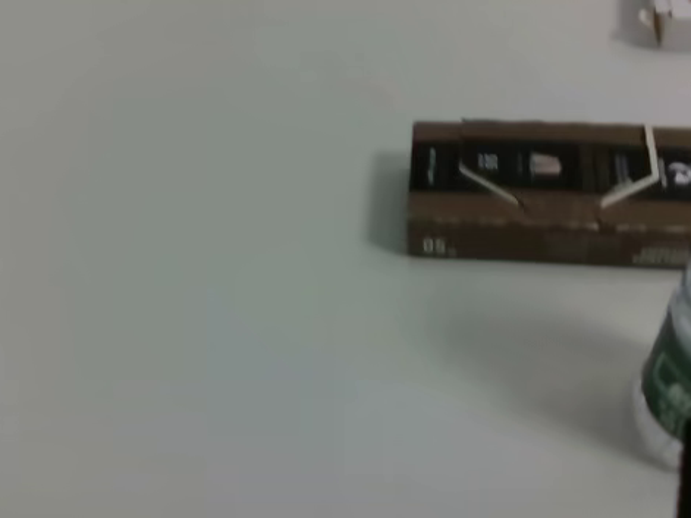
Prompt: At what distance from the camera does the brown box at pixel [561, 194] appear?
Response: Approximately 46.0 centimetres

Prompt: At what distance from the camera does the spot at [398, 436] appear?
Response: Approximately 41.7 centimetres

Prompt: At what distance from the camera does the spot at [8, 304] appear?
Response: Approximately 47.3 centimetres

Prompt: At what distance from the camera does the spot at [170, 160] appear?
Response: Approximately 53.4 centimetres

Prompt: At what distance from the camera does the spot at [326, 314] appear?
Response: Approximately 46.1 centimetres

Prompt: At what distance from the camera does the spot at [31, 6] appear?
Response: Approximately 63.5 centimetres

